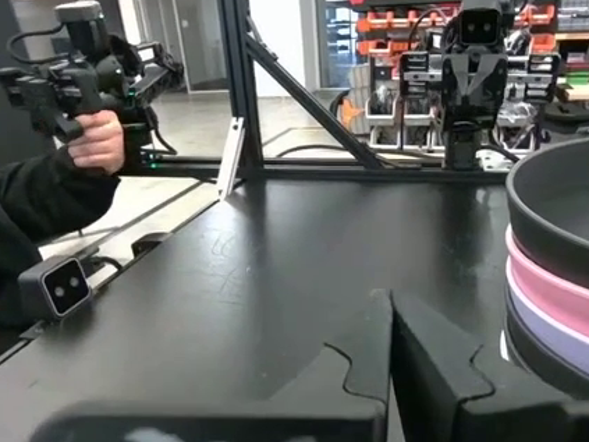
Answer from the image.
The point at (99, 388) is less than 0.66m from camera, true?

yep

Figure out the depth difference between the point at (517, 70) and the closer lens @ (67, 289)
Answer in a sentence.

The point at (517, 70) is 0.070m farther back.

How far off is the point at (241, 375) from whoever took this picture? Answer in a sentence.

The camera is 0.338m from the point at (241, 375).

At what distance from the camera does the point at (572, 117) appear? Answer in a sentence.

It's 2.766m away.

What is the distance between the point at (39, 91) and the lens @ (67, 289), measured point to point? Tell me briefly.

Close to 0.309m.

